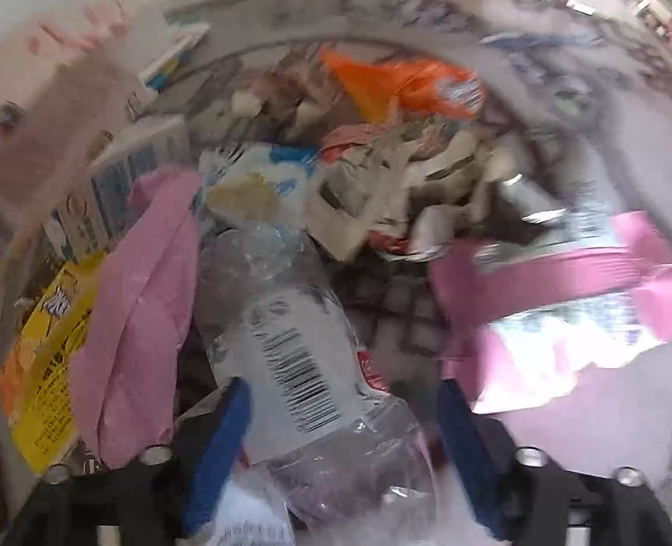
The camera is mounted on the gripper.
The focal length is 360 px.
Find the depth of the orange wrapper seen at column 401, row 83. about 179 millimetres
Tell me how far into the scene the spot at column 571, row 102 sits, measured from the camera. about 227 millimetres
For this image, determine the depth of the pink foil packet seen at column 578, row 310. about 87 millimetres
